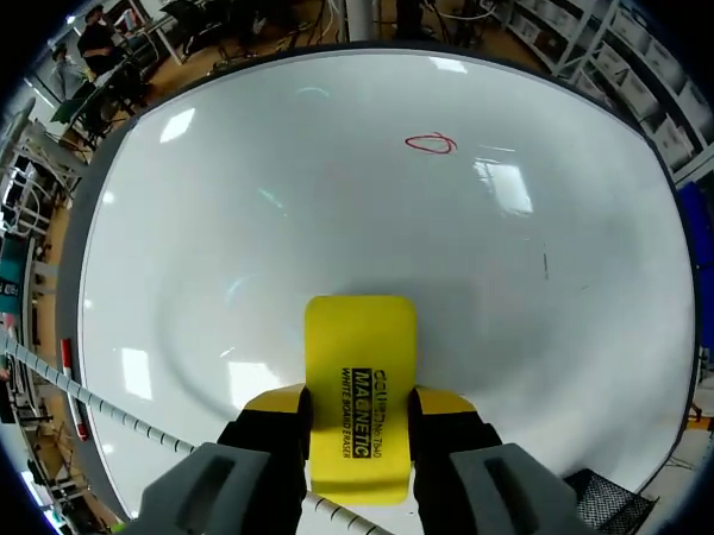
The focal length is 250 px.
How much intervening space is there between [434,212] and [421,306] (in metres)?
0.057

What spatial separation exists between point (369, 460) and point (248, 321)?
0.328ft

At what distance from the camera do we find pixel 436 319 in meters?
0.129

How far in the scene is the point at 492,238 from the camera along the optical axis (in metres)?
0.138

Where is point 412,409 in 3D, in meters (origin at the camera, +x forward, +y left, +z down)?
(0.082, -0.021, 0.053)

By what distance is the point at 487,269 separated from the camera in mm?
133

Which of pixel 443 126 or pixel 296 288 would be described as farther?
pixel 443 126

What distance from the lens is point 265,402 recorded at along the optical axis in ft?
0.255

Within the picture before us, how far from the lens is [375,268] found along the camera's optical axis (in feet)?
0.452

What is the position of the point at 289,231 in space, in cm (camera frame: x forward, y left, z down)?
(14.6, 4.0, -2.2)

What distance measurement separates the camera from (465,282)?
133 mm

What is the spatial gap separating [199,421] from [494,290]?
0.208 metres

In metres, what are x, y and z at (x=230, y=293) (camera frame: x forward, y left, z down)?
(0.140, 0.078, 0.015)

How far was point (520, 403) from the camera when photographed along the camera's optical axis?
0.369 feet

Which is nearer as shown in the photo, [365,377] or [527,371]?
[365,377]

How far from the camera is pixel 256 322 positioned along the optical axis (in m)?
0.135

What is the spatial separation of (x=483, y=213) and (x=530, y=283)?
0.053 meters

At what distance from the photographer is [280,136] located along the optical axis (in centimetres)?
16.6

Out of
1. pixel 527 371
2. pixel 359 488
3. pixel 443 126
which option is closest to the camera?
pixel 359 488

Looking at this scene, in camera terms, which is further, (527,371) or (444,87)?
(444,87)

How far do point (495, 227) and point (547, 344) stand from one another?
0.272 ft

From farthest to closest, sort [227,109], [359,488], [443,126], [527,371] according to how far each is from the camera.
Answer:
[227,109] → [443,126] → [527,371] → [359,488]

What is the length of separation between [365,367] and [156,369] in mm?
161
